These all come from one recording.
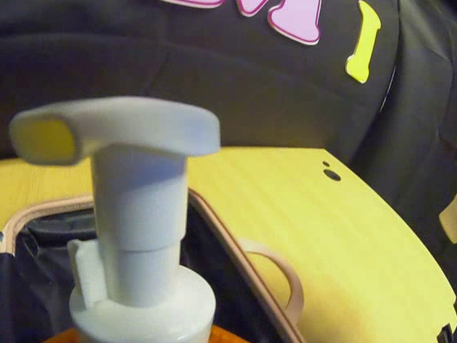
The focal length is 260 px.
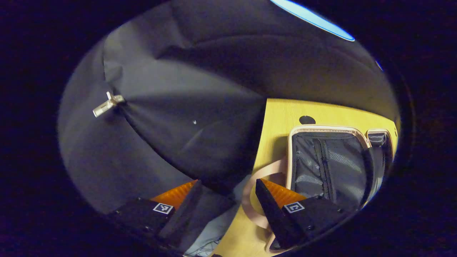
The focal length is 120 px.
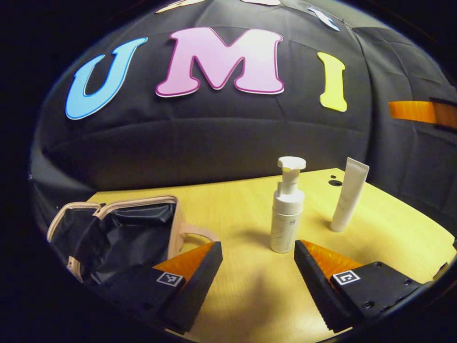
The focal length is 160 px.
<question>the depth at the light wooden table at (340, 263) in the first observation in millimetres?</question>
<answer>419 millimeters</answer>
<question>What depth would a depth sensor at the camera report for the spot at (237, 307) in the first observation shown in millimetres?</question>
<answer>219 millimeters</answer>
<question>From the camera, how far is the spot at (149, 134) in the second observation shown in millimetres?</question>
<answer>304 millimeters</answer>
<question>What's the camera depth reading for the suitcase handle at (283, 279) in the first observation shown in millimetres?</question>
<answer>323 millimeters</answer>
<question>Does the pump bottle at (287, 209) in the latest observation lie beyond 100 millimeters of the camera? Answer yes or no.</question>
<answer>Yes</answer>
